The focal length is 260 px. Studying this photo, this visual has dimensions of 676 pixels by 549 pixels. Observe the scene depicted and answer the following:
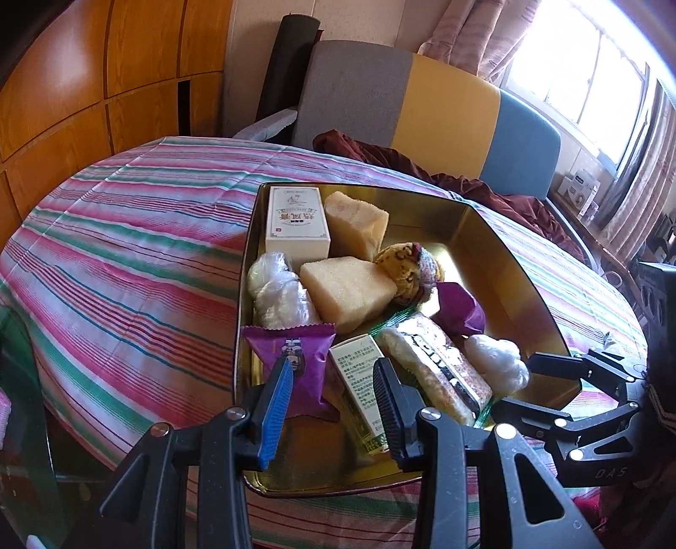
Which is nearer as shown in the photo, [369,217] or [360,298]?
[360,298]

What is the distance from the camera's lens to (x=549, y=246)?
17.05 inches

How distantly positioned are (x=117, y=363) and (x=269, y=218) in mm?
179

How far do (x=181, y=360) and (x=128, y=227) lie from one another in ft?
0.725

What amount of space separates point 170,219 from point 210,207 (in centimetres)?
5.5

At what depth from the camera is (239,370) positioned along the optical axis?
0.410 feet

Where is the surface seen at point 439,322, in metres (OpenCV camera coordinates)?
(0.093, 0.024, 0.211)

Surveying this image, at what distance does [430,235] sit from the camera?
1.057 ft

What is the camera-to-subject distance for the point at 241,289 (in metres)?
0.158

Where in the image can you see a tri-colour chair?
[423,110]

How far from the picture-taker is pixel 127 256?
0.222m

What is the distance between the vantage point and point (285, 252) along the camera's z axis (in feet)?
0.649

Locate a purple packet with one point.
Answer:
[296, 359]

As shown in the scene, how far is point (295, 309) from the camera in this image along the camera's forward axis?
17.0cm

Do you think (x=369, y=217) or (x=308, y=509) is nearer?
(x=308, y=509)

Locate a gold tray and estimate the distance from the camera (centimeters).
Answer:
[499,254], 25.8 centimeters

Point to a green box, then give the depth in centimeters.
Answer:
(359, 389), 14.1 centimeters

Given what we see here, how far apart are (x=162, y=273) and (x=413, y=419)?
250 millimetres

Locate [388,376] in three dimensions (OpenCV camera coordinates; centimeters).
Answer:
(2.3, 3.3, 10.0)

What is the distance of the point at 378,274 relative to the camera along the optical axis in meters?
0.205

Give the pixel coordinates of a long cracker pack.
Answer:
(435,368)

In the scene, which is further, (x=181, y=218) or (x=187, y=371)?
(x=181, y=218)

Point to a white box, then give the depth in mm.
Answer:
(296, 220), 211 mm
